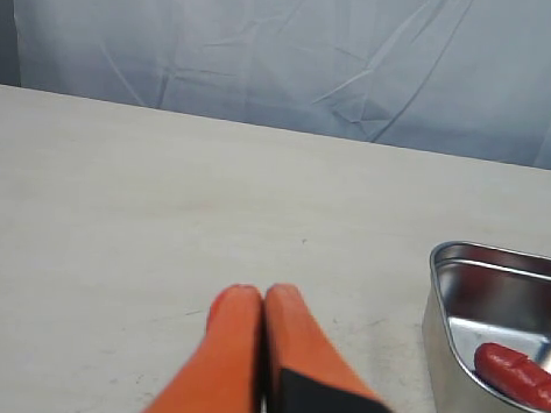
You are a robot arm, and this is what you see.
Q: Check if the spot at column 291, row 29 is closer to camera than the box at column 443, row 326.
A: No.
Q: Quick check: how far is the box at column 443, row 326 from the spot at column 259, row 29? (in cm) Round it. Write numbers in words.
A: Forty-seven centimetres.
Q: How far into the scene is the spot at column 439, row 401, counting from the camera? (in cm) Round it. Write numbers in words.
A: Thirty-six centimetres.
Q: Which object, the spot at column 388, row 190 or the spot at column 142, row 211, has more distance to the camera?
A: The spot at column 388, row 190.
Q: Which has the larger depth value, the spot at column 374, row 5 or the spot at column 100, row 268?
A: The spot at column 374, row 5.
